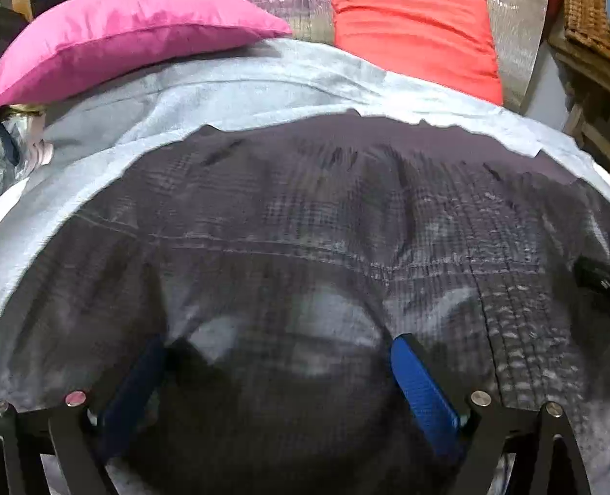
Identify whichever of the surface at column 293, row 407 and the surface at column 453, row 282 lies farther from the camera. the surface at column 453, row 282
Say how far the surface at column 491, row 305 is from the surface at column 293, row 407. 9.1 cm
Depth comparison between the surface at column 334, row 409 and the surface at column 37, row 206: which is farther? the surface at column 37, row 206
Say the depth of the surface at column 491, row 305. 10.9 cm
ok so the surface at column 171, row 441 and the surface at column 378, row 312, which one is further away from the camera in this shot the surface at column 378, row 312
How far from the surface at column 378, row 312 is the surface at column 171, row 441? 9.2 cm
